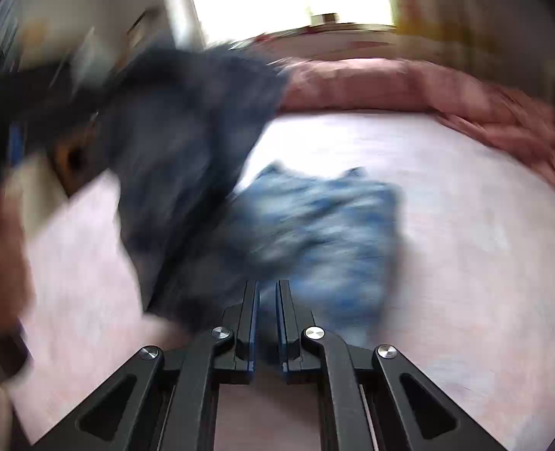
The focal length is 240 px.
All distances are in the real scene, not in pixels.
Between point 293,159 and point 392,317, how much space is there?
378mm

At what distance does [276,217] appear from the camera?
0.202 metres

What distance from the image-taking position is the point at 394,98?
71.0cm

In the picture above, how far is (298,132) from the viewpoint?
63.3cm

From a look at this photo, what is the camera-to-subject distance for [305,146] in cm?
53.8

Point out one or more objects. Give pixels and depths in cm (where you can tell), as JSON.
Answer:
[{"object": "shirt", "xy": [325, 228], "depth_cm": 18.9}, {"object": "bed", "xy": [478, 255]}]

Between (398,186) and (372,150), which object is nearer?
(398,186)

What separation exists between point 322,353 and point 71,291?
0.399 metres

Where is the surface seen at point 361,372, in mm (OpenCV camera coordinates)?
(28, 47, 62)

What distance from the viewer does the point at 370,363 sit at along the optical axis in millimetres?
65

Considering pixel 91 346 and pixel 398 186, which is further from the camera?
pixel 398 186

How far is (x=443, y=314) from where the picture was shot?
0.578 feet

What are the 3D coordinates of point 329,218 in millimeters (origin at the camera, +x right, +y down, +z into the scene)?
(45, -6, 199)

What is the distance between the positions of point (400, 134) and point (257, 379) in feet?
2.056

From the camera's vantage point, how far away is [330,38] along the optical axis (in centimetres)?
87.7

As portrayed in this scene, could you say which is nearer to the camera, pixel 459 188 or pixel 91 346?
pixel 91 346

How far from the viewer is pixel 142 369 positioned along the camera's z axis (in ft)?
0.172

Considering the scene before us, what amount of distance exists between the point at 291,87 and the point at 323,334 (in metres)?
0.937
